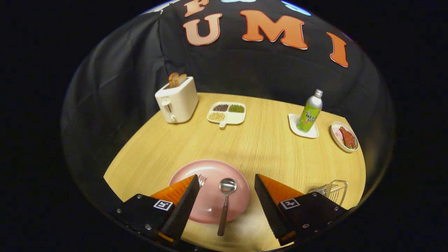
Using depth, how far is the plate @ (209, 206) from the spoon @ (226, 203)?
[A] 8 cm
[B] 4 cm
[B] 4 cm
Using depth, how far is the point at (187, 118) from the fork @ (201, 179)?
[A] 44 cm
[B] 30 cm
[B] 30 cm
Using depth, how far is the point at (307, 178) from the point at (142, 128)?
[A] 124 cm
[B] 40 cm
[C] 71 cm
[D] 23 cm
[C] 71 cm
